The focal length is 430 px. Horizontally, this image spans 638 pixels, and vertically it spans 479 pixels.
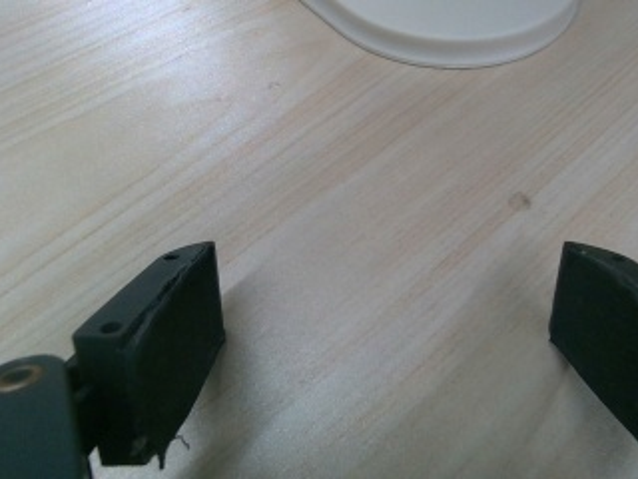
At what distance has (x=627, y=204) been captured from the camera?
117 millimetres

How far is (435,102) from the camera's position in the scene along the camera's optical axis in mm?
139

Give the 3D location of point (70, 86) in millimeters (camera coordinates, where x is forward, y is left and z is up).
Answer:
(148, 83, 51)

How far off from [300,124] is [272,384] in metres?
0.078

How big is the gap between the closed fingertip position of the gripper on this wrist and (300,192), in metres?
0.032

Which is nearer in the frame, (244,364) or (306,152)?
(244,364)

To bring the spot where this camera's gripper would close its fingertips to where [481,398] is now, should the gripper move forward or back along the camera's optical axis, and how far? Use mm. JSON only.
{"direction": "back", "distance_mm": 18}

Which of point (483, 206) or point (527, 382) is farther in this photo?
point (483, 206)

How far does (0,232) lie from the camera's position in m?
0.122

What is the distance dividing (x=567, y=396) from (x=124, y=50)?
173 mm

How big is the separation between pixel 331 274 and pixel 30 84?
0.403 feet

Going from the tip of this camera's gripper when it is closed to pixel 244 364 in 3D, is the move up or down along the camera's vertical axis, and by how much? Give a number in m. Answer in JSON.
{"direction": "down", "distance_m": 0.021}

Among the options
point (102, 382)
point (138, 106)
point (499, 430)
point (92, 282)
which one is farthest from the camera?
point (138, 106)

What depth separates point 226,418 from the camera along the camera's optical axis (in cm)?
9.6

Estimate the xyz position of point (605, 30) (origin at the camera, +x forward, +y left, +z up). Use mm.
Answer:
(153, -106, 77)

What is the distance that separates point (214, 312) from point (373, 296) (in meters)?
0.040

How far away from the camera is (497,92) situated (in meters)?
0.140

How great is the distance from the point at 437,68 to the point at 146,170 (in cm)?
10.0

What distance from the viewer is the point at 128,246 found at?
0.118 m

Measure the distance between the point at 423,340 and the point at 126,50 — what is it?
141mm

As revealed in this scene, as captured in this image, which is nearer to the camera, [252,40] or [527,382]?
[527,382]

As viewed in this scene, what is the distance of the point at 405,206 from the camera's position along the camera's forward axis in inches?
4.73

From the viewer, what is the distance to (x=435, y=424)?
9.3 cm

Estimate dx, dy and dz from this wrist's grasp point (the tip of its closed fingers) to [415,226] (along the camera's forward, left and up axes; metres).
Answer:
(0.004, -0.010, 0.011)

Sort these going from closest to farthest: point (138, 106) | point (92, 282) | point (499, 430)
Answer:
point (499, 430) < point (92, 282) < point (138, 106)

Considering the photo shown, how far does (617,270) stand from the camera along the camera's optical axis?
7.1cm

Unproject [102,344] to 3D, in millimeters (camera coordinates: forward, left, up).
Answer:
(57, 28, -14)
